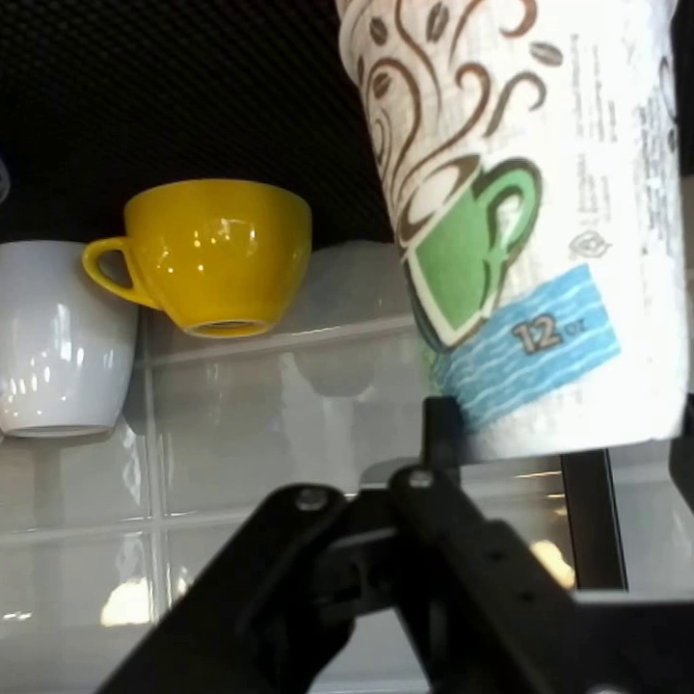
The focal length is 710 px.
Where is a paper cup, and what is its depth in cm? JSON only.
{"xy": [519, 90], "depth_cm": 13.9}
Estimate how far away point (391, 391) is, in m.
0.417
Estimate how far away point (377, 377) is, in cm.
42.0
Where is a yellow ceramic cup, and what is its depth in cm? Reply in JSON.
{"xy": [215, 247], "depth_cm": 33.2}
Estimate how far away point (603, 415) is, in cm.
14.5
